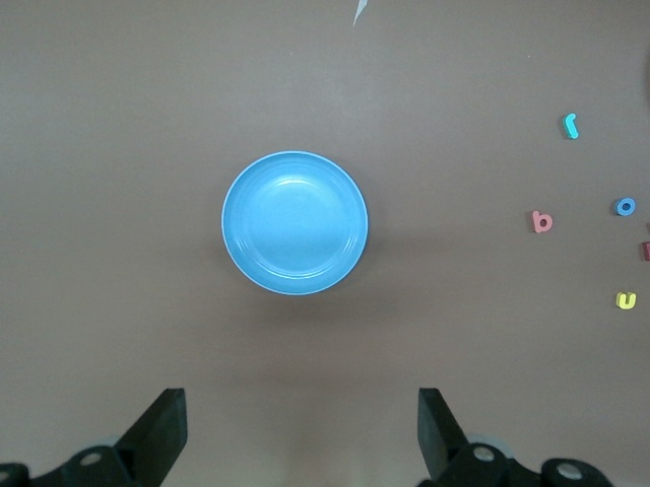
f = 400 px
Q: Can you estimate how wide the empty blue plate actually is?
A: 198mm.
